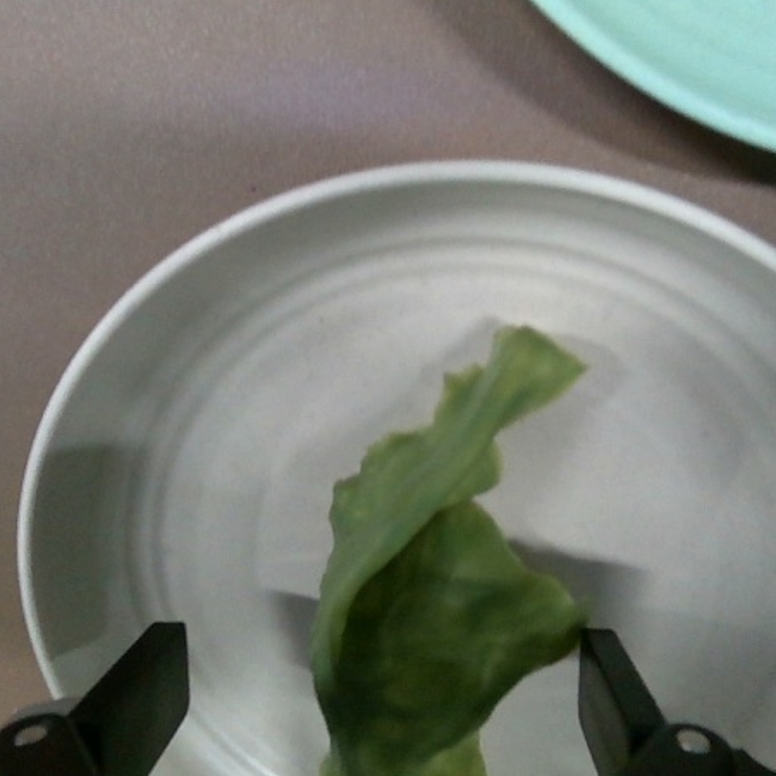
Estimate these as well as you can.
Query: whats the distance to the beige plate at (732,505) from the gripper fingers
(Unit: mm) A rough figure will do.
Result: 89 mm.
Query: What's the fingertip-to-target distance if the target is the lettuce at (439,627)? (Unit: mm) A rough figure will do.
Result: 38 mm.
